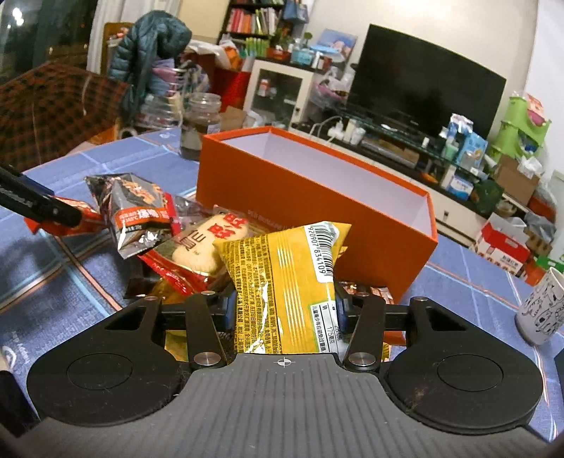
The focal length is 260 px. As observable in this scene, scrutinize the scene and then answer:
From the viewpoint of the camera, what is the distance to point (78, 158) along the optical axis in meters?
0.382

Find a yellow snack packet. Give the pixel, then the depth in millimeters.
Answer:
(282, 261), 123 millimeters

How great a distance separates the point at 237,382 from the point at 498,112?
2239mm

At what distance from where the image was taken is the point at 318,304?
0.106 metres

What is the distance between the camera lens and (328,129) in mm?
1567

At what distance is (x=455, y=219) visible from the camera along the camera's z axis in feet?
4.339

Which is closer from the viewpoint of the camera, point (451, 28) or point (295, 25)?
point (451, 28)

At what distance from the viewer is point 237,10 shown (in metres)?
1.767

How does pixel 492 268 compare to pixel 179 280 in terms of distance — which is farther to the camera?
pixel 492 268

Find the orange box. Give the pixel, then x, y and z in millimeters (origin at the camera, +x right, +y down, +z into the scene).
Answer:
(282, 183), at (-5, -38, 268)

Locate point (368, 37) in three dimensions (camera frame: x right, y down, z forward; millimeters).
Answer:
(559, -1266, 1432)

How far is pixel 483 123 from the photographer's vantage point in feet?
4.170

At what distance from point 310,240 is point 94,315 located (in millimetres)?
195

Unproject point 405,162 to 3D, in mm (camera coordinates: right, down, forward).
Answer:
(700, -349, 1433)

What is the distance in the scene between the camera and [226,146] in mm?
284

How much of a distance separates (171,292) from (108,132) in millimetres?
1635

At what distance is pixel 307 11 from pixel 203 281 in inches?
92.79

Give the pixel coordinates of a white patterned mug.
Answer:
[539, 310]

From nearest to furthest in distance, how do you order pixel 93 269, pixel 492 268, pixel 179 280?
1. pixel 179 280
2. pixel 93 269
3. pixel 492 268

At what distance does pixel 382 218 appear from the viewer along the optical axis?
0.235 m
